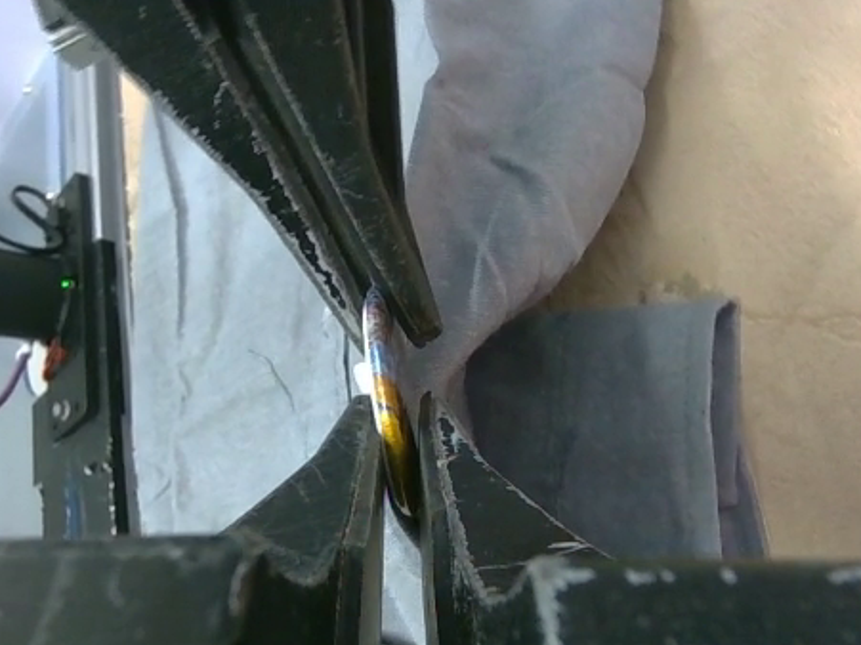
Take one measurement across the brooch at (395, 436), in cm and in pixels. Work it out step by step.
Real size ≈ 4.1 cm
Endpoints: (368, 291), (411, 518)
Size in pixels = sqrt((411 - 368)^2 + (518 - 291)^2) = 231 px
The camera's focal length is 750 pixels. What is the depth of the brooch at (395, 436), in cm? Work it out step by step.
Depth = focal length * real size / size in pixels = 750 * 4.1 / 231 = 13.3 cm
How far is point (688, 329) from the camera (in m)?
0.21
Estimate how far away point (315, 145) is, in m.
0.12
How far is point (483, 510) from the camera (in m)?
0.09
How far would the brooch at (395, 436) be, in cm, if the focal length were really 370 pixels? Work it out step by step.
Depth = focal length * real size / size in pixels = 370 * 4.1 / 231 = 6.6 cm
